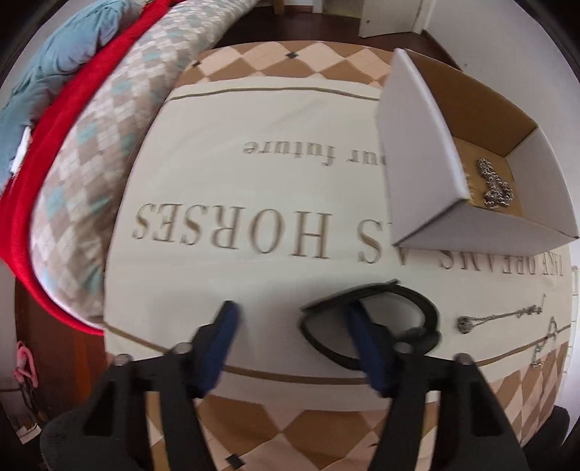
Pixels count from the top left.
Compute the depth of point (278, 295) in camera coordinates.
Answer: It's about 0.128 m away.
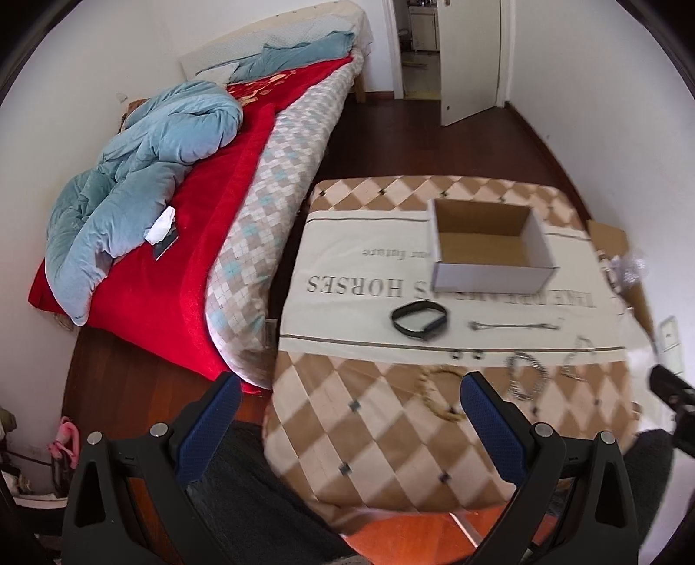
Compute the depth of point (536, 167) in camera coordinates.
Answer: It's about 1.143 m away.
